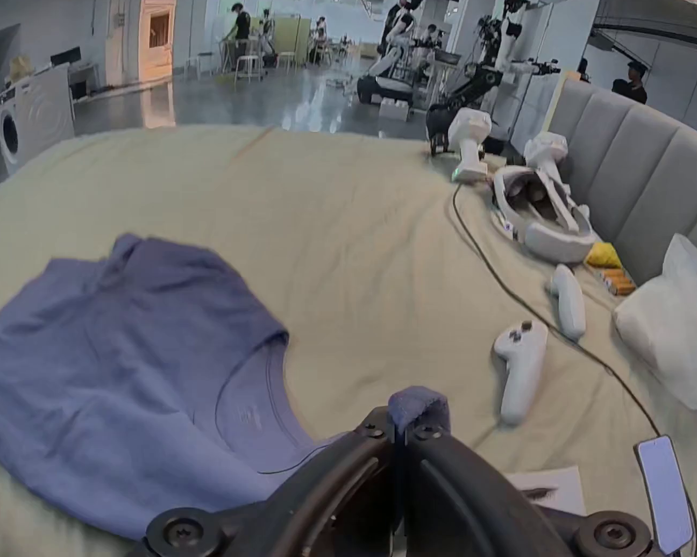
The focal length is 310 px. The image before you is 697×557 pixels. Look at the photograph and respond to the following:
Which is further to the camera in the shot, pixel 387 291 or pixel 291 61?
pixel 291 61

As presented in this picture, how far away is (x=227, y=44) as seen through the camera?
4719mm

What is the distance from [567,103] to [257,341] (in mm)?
1025

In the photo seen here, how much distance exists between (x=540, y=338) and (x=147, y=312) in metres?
0.470

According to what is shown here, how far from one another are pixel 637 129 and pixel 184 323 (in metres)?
0.919

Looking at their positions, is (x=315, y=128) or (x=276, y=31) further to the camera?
(x=276, y=31)

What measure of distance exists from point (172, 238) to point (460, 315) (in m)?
0.444

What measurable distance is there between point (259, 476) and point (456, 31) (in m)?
5.949

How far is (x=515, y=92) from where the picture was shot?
2695 mm

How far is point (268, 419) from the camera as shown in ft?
0.856

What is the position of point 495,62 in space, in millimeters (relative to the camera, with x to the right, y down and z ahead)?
(1077, -1735, 1819)

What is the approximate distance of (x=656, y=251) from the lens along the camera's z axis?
38.9cm

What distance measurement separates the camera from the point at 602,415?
10.21 inches

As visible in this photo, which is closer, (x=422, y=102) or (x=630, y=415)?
(x=630, y=415)

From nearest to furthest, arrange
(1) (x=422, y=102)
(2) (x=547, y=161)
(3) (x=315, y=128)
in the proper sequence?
1. (2) (x=547, y=161)
2. (3) (x=315, y=128)
3. (1) (x=422, y=102)

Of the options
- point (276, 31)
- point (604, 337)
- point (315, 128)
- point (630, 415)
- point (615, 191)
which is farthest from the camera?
point (276, 31)

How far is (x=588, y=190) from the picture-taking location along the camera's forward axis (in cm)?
59.9

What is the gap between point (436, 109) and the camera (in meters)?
2.253

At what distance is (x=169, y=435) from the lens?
8.52 inches

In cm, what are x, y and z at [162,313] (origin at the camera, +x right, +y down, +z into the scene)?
(-22.9, 4.2, 33.2)

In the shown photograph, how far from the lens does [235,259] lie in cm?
41.4

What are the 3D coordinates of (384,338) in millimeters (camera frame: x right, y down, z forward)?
(40, 69, 339)

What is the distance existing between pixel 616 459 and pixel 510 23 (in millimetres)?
2562
